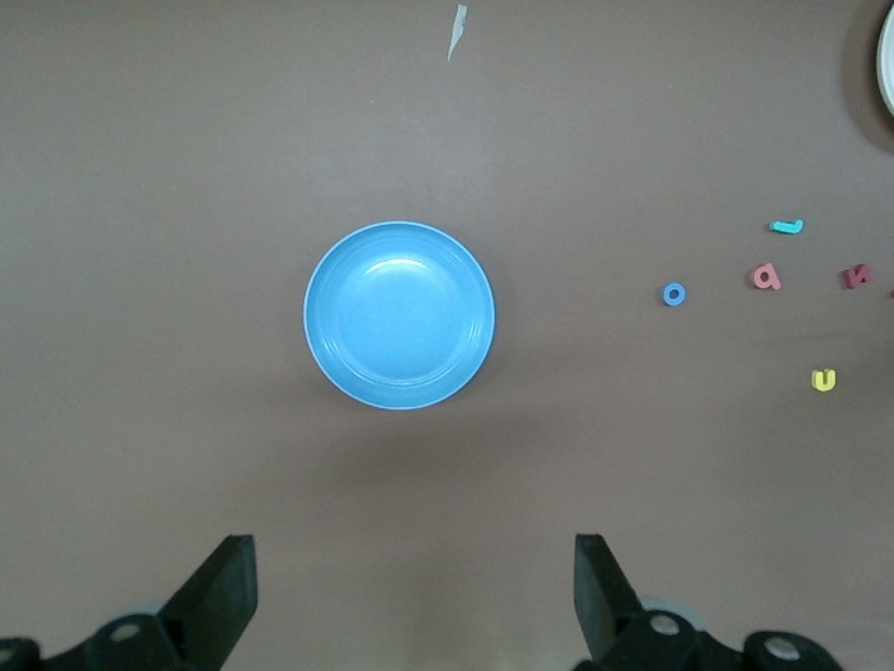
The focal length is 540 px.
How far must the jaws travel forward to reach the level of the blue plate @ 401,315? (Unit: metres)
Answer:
0.418
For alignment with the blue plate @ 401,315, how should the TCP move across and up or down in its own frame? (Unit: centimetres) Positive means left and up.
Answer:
+4.3, +5.4
